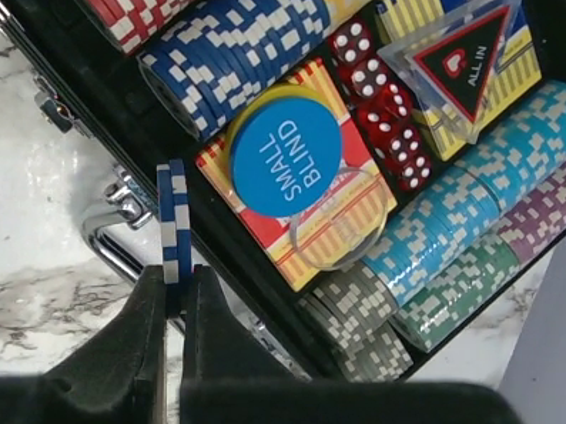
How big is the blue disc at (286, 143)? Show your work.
Actual span ≈ 4.9 cm
Edges: (286, 99), (286, 216)
Span in the image = 216 − 99 = 117 px
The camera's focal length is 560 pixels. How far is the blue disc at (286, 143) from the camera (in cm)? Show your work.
Depth = focal length × actual span / span in the image = 560 × 4.9 / 117 = 23.5 cm
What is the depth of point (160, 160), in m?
0.20
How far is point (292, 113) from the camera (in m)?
0.22
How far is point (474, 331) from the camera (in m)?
0.39
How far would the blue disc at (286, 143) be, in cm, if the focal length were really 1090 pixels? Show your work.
Depth = focal length × actual span / span in the image = 1090 × 4.9 / 117 = 45.6 cm
